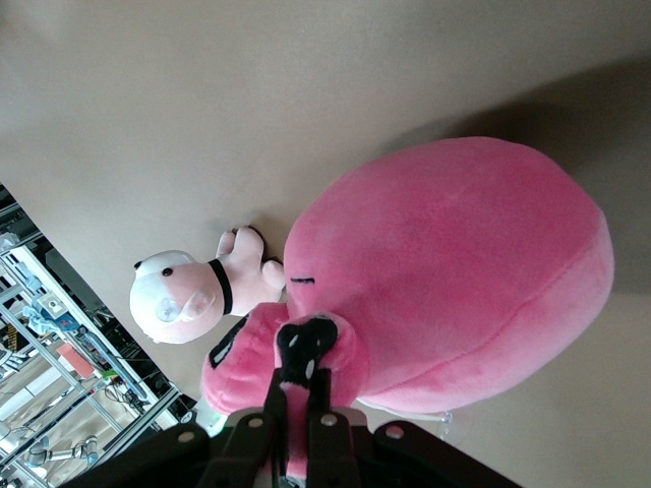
(1) I need to know if the spot at pixel column 451, row 165 is closer than 0.13 m to the camera.
(a) Yes
(b) No
Solution: b
(2) From the camera, how far is the spot at pixel column 541, row 440?
(a) 2.021 m
(b) 0.711 m
(c) 1.199 m
(d) 0.422 m
Solution: d
(3) In this picture, how far from the camera is the toy at column 458, row 276?
(a) 0.179 m
(b) 0.367 m
(c) 0.087 m
(d) 0.042 m
Solution: a
(4) Depth estimate for the spot at pixel column 351, row 68, please.
(a) 0.567 m
(b) 0.296 m
Solution: b
